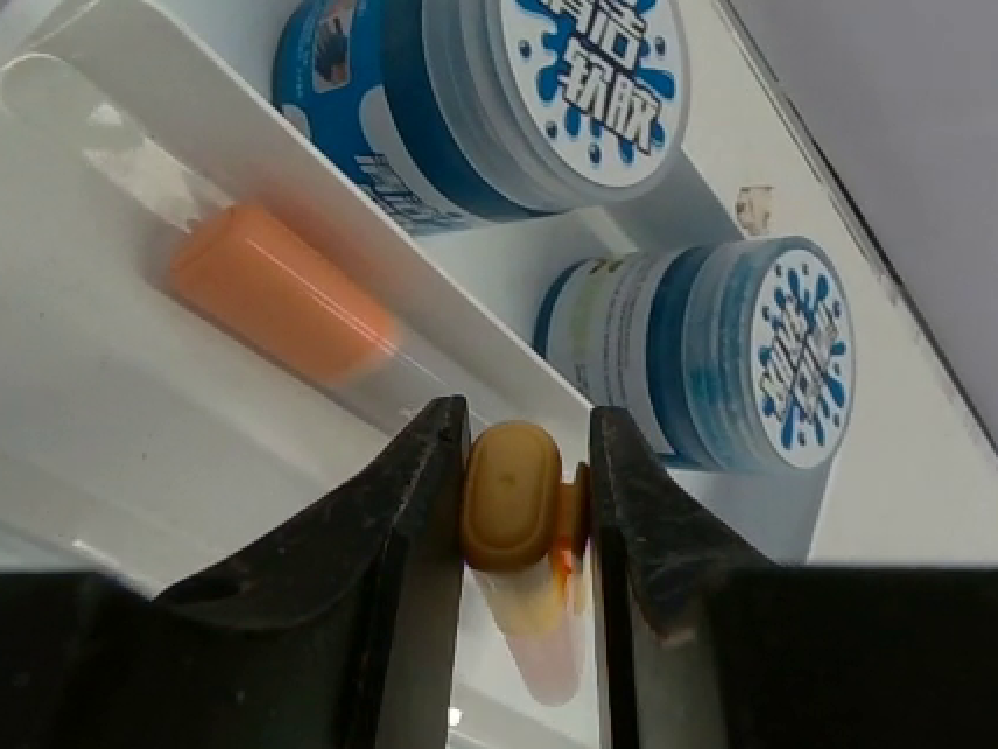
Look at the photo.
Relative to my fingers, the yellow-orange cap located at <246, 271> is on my left.
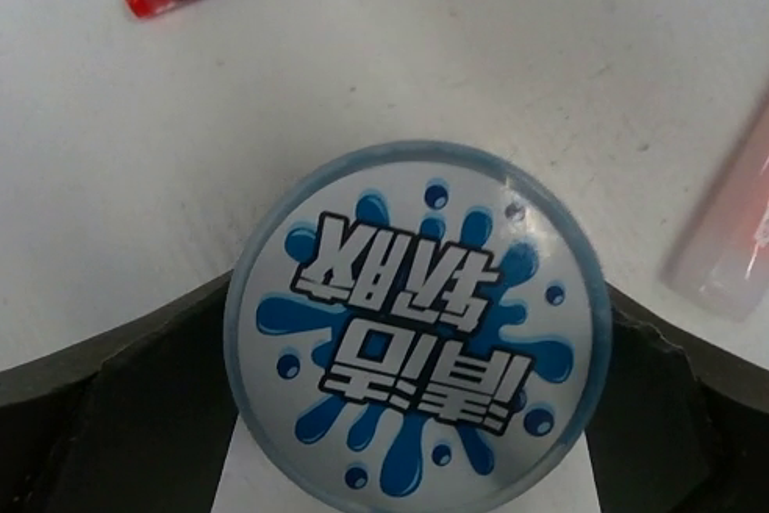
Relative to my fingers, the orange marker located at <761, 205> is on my right.
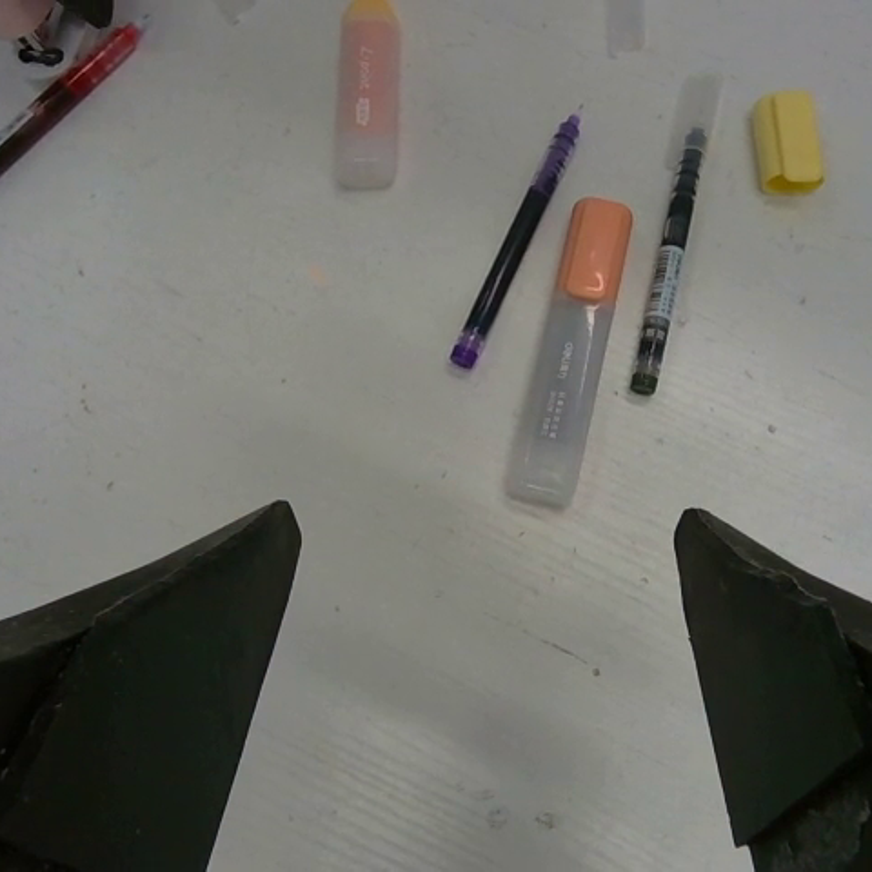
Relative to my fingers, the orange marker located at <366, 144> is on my left.
